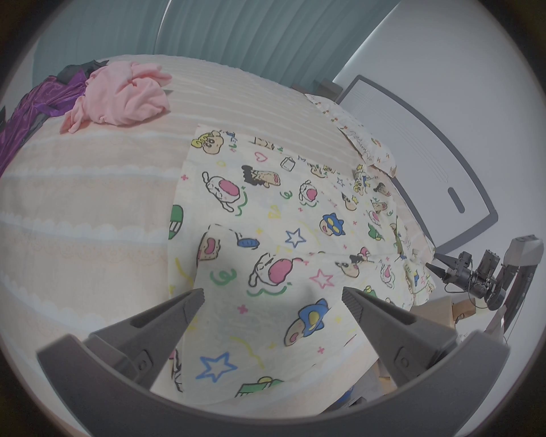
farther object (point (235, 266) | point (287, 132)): Point (287, 132).
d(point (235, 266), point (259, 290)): 2.8cm.
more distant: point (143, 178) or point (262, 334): Point (143, 178).
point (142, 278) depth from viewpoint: 8.8cm.
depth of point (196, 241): 12.1cm.
